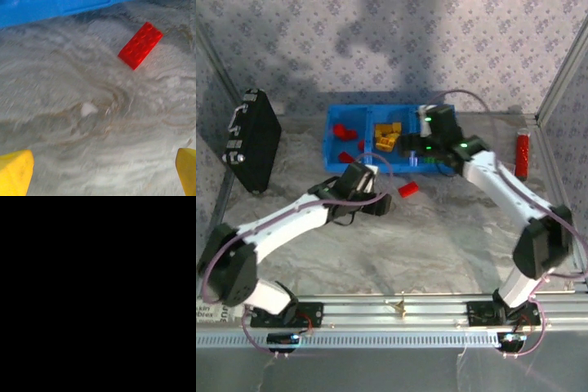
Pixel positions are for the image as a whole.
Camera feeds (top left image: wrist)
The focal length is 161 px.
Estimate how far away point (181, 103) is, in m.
0.234
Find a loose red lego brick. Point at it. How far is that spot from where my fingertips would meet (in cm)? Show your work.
Where the fingertips would meet: at (103, 158), depth ≈ 9.3 cm
Loose red lego brick: at (140, 45), depth ≈ 21.8 cm
Ahead = object depth − fingertip depth = 21.8 − 9.3 = 12.5 cm
Right of the fingertips ≈ 5.2 cm
Down from the fingertips ≈ -10.7 cm
Straight-line distance = √(ahead² + right² + down²) = √(12.5² + 5.2² + (-10.7)²) = 17.3 cm
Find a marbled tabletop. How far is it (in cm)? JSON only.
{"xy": [71, 135], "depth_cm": 20.5}
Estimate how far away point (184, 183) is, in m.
0.085
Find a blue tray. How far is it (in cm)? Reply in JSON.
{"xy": [30, 12], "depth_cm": 18.1}
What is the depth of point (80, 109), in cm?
21.2
